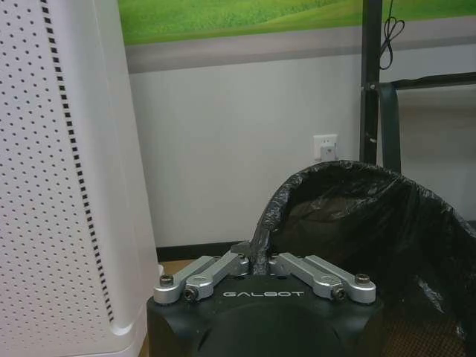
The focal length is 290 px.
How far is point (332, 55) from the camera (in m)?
0.955
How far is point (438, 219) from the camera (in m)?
0.258
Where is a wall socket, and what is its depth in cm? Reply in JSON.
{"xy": [324, 143], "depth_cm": 101.9}
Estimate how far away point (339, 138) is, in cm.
102.7
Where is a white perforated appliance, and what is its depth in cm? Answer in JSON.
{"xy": [78, 260], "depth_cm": 52.8}
